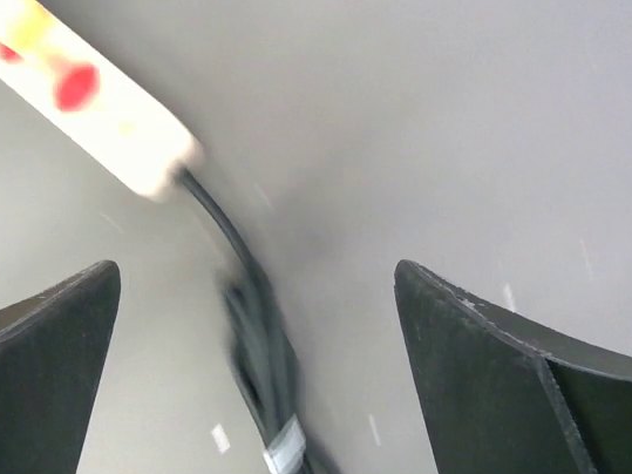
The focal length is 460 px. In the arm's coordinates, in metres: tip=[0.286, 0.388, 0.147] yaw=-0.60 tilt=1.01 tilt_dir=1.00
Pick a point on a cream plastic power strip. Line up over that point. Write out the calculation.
Cream plastic power strip: at (55, 70)
Going straight down, the gripper lands at: (268, 272)
Offset right in the picture ≈ -0.120 m
Offset up in the picture ≈ 0.113 m
Picture right, in the arm's axes = (cos(yaw), sin(yaw)) = (cos(-0.60), sin(-0.60)) = (0.825, -0.565)
Picture up, in the arm's axes = (-sin(yaw), cos(yaw)) = (0.565, 0.825)
Move = offset right × picture right + offset up × picture up = -0.120 × (0.825, -0.565) + 0.113 × (0.565, 0.825) = (-0.035, 0.161) m
Goal = tip + move = (0.286, 0.388) + (-0.035, 0.161) = (0.251, 0.549) m
Distance to move = √((-0.035)² + 0.161²) = 0.165 m
Lined up before moving (within 0.02 m)? 0.165 ≥ 0.02, so no
